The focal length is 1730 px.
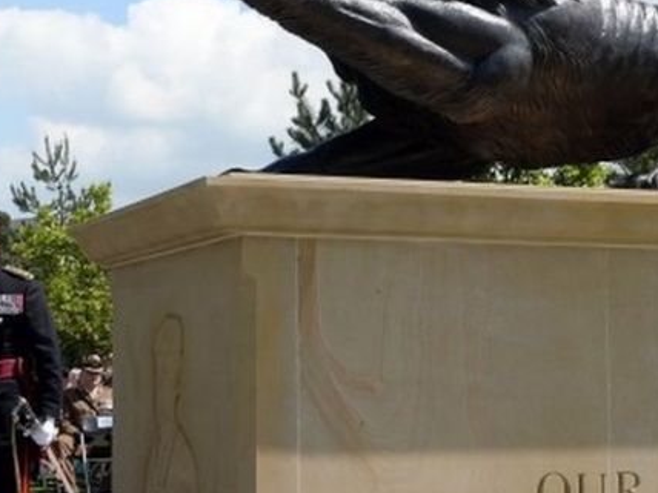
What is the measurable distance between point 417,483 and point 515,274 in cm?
65

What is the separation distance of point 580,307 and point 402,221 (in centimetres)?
62

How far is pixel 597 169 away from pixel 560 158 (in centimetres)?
2373

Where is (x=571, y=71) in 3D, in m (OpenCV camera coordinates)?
(0.75, -0.55, 5.45)

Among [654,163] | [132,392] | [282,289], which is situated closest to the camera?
[282,289]

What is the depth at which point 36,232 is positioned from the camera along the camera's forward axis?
44494 millimetres

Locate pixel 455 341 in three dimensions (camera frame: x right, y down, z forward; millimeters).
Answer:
(344, 259, 4742)

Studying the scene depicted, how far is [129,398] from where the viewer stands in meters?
5.47

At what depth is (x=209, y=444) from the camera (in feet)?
15.5

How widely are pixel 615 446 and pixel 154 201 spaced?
1.46 m

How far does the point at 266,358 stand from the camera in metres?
4.48

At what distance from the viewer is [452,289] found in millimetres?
4737

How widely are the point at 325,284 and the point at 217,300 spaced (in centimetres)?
31

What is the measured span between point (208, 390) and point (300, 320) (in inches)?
15.8

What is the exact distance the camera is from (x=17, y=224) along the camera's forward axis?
51028 millimetres

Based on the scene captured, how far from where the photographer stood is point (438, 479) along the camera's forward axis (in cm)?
469

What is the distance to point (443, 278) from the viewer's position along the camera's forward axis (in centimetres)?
473

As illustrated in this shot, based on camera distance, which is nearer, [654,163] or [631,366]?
[631,366]

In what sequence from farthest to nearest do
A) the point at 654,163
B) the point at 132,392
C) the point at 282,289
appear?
the point at 654,163
the point at 132,392
the point at 282,289

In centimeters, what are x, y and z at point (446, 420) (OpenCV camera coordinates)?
(32, 47, 471)

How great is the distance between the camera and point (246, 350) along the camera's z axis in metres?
4.50
